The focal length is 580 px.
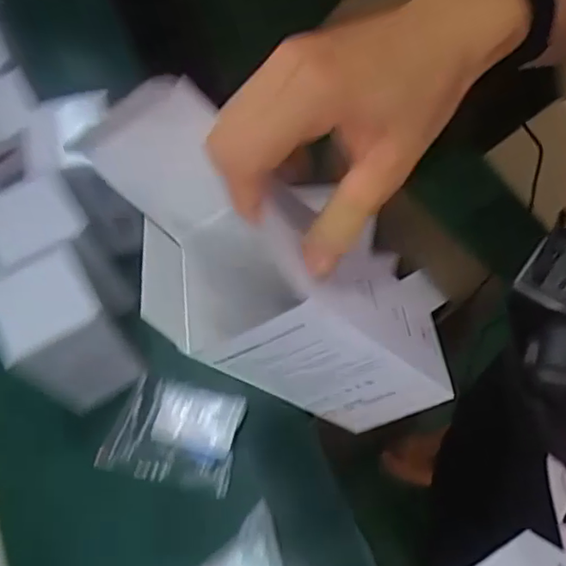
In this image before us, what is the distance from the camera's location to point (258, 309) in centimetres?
32.4

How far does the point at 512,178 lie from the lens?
958mm

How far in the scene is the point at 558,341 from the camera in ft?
1.190

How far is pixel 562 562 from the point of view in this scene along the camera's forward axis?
31.4 centimetres

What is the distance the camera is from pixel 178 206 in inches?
11.55

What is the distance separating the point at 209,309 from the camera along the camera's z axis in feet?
1.068

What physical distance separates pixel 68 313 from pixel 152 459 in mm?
174

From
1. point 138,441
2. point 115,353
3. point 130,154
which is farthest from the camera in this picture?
point 138,441

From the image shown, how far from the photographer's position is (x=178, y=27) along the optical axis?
1.385 metres

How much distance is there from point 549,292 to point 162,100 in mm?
290

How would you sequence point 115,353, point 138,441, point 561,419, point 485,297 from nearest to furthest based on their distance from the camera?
point 561,419, point 115,353, point 138,441, point 485,297

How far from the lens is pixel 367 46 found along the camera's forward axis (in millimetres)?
245

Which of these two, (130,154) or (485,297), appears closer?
(130,154)

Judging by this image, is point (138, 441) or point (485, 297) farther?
point (485, 297)

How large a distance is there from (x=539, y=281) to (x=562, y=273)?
0.61 inches

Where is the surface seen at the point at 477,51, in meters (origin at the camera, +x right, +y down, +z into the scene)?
(0.085, -0.101, 0.255)

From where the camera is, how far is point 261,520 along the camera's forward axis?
1.549 ft

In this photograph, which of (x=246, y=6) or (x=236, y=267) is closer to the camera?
(x=236, y=267)

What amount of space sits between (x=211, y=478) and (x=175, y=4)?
1.132 meters

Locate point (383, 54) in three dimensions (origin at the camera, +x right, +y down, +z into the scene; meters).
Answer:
(0.042, -0.096, 0.244)

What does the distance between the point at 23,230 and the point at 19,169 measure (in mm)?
121

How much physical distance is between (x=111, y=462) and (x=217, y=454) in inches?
3.89

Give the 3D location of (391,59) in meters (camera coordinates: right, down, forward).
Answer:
(0.046, -0.094, 0.245)
